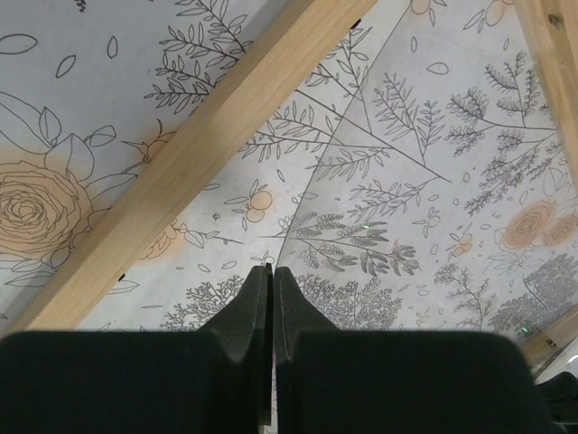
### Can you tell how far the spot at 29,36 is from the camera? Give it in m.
Approx. 0.109m

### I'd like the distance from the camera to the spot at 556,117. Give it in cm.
Approx. 20.1cm

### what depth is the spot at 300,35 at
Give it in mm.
Approx. 122mm

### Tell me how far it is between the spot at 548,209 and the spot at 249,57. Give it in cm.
Approx. 22.6cm

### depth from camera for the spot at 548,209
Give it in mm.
Approx. 255mm

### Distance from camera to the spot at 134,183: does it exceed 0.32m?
No

